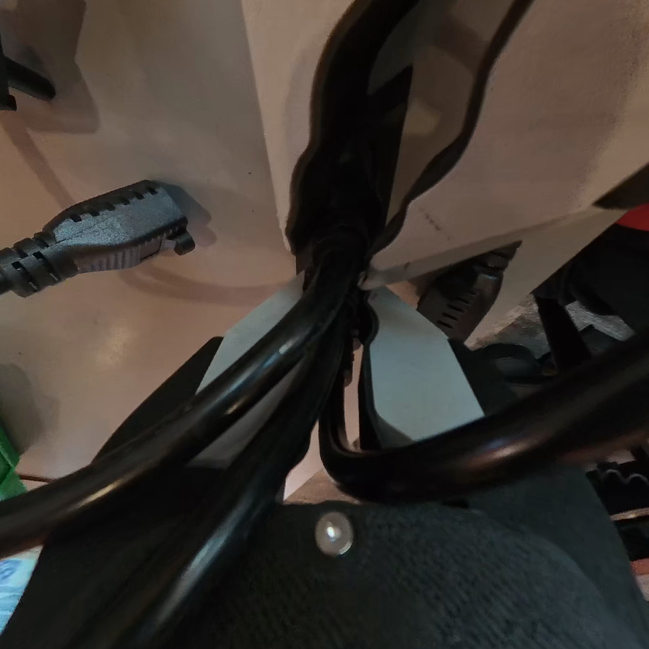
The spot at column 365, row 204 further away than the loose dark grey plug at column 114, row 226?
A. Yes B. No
B
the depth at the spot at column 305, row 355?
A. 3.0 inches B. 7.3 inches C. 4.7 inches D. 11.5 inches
A
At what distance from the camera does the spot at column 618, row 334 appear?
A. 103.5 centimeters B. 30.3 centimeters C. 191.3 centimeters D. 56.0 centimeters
A
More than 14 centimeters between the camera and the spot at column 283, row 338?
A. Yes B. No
B
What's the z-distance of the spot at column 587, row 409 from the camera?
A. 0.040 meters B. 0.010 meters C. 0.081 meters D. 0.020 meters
A
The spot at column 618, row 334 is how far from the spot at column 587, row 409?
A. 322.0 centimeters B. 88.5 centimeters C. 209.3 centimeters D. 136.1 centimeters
D
